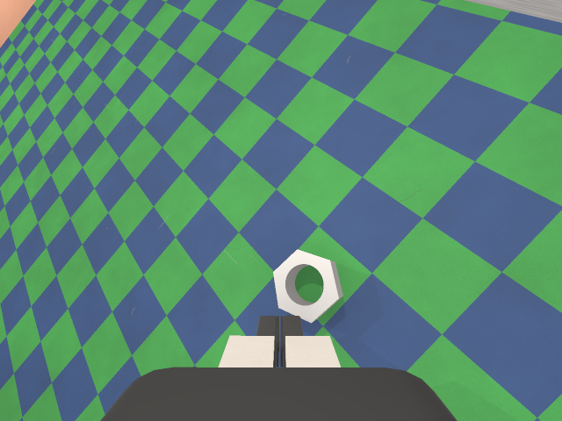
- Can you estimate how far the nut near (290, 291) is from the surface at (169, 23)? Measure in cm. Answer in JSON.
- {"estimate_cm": 38}
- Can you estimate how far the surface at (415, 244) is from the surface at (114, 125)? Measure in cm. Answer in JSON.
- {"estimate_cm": 36}
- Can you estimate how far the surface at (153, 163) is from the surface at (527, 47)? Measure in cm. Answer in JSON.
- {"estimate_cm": 32}
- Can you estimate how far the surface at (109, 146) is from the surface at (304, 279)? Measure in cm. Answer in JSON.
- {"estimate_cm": 29}
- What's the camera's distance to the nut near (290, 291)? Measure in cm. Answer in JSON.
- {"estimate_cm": 16}
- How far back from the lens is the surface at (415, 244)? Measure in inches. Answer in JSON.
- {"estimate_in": 6}
